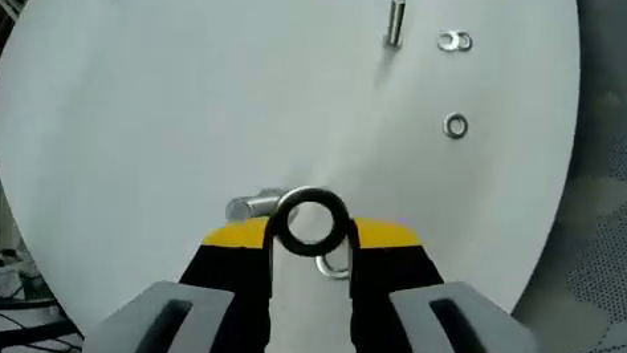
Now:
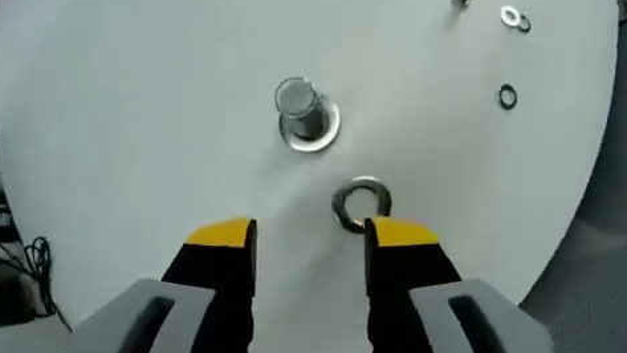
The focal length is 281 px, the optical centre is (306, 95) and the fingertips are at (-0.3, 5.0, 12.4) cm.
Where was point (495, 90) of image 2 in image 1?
[442, 123]
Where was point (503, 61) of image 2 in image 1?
[446, 91]
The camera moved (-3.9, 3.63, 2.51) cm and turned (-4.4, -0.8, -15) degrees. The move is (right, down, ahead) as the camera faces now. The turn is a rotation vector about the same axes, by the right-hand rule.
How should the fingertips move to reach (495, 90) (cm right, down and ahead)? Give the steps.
Same point in image 1: (442, 123)
Lens distortion: too large to triangulate
Estimated depth ≈ 17.3 cm
Right of the camera ≈ 13.9 cm
Down from the camera ≈ -0.3 cm
Offset = (right, down, depth) - fingertips = (13.9, -0.3, 17.3) - (-0.3, 5.0, 12.4) = (14.2, -5.3, 4.9) cm
Between the fingers? no
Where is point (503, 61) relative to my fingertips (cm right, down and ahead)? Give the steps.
Same point in image 1: (446, 91)
Lens distortion: too large to triangulate
Estimated depth ≈ 17.9 cm
Right of the camera ≈ 15.4 cm
Down from the camera ≈ -2.6 cm
Offset = (right, down, depth) - fingertips = (15.4, -2.6, 17.9) - (-0.3, 5.0, 12.4) = (15.7, -7.6, 5.5) cm
Between the fingers? no
